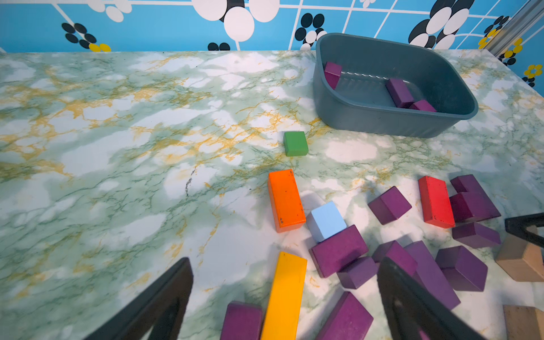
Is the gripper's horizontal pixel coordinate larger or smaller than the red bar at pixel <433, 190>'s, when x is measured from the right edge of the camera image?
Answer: Larger.
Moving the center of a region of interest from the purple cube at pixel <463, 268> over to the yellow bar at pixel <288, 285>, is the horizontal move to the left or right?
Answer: Left.
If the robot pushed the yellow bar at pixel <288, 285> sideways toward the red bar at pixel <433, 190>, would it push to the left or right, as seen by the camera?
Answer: Right.
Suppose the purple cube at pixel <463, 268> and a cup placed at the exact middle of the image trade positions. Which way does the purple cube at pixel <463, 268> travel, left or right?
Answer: Left.
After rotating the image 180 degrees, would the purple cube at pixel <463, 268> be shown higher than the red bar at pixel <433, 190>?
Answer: Yes.
